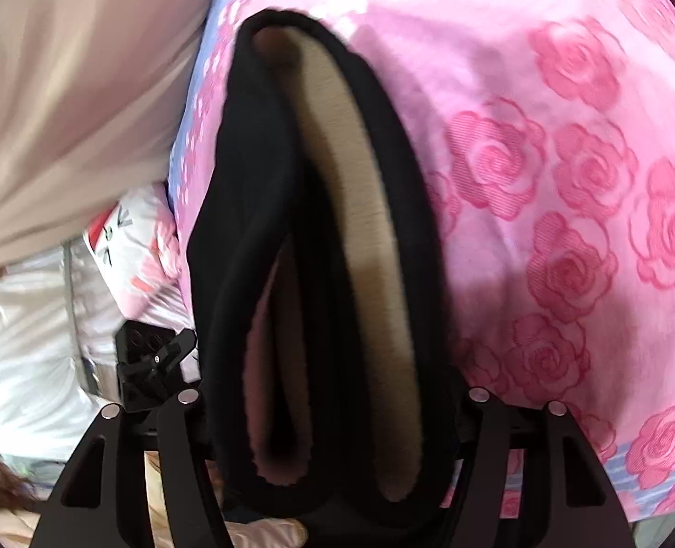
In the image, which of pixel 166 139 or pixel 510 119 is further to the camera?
pixel 166 139

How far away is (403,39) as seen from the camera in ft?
0.321

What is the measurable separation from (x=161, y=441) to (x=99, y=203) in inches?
35.15

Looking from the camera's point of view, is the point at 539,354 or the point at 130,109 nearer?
the point at 539,354

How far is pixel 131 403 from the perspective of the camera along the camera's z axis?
170 mm

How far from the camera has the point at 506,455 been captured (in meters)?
0.051

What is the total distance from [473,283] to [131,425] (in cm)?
13.1

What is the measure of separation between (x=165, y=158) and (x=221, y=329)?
797 mm

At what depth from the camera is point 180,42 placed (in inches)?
12.81

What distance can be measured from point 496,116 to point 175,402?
14.4 centimetres

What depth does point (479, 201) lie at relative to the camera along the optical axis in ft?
0.310

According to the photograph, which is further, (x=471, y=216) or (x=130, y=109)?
(x=130, y=109)

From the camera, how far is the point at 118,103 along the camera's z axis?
0.358 m

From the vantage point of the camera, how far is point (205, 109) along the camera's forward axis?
1.215 ft

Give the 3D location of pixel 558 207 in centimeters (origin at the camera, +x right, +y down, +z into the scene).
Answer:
(7.2, -2.1, 7.1)

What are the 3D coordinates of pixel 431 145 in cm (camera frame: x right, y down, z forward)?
(3.9, -5.2, 10.5)

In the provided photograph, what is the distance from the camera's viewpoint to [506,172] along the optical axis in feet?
0.275
